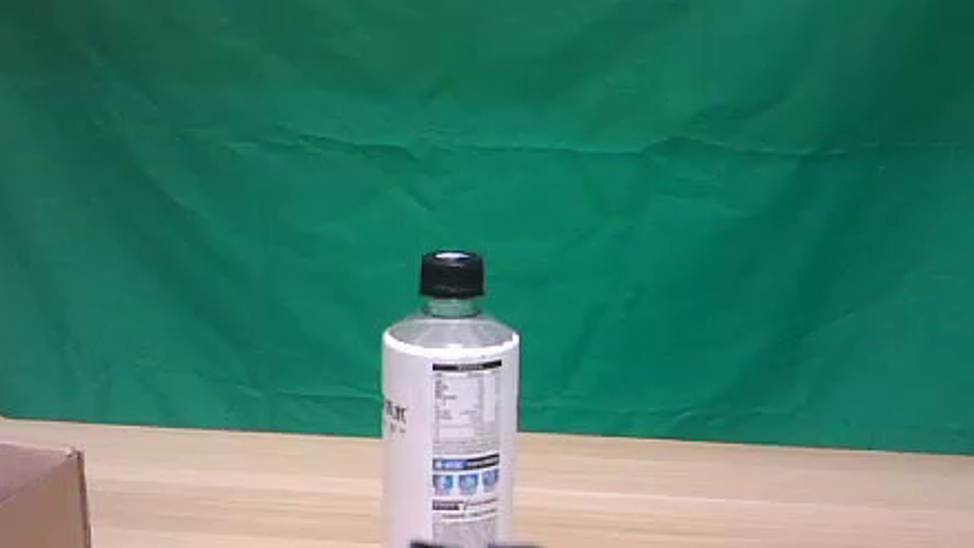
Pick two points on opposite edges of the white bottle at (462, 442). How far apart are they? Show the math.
Physical size: about 6.3 cm
Endpoints: (384, 442), (515, 442)
Size in the image = 515 - 384 = 131 px
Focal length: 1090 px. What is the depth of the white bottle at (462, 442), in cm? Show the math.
Distance = focal length * physical size / size in the image = 1090 * 6.3 / 131 = 52.4 cm
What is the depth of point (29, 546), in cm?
52.7
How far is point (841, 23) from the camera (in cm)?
95.2
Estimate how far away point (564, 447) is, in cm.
79.4
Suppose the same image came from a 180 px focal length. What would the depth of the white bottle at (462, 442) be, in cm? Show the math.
Distance = focal length * physical size / size in the image = 180 * 6.3 / 131 = 8.7 cm
